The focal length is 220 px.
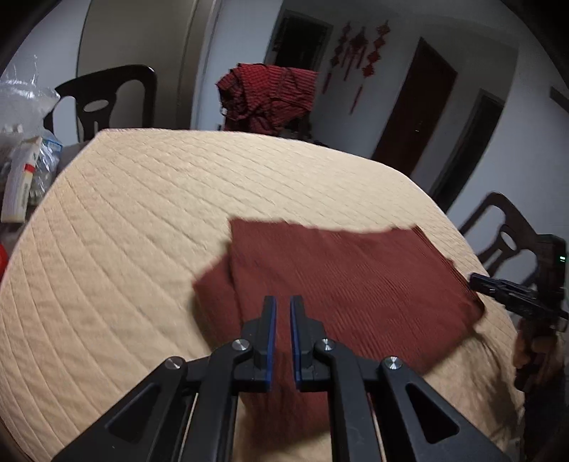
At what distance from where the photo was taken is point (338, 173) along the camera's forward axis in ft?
1.457

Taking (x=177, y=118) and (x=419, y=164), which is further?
(x=419, y=164)

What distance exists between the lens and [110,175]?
0.255m

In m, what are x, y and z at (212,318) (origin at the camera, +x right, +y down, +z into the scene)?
(-0.050, 0.055, 0.148)

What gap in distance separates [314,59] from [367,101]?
1441 millimetres

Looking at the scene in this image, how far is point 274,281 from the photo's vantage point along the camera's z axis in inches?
7.28

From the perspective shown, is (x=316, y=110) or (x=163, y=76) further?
(x=316, y=110)

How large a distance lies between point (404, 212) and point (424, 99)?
274.7cm

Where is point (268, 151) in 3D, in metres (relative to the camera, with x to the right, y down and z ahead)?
(-0.026, -0.191, 0.425)

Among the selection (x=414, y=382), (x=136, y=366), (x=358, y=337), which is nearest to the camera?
(x=414, y=382)

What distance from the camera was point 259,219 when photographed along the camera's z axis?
0.882 feet

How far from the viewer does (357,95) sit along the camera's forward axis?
209.1 cm

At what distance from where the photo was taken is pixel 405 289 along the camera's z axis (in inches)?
8.84

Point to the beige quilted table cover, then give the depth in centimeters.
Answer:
[142, 231], 20.5 centimeters

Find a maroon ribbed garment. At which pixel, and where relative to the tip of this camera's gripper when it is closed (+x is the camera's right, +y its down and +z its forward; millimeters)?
[355, 284], offset (76, 6, 78)

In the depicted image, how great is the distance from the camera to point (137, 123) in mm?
511

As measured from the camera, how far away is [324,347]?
7.9 cm

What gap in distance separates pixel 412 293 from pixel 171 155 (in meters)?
0.428

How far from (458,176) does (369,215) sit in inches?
120.75
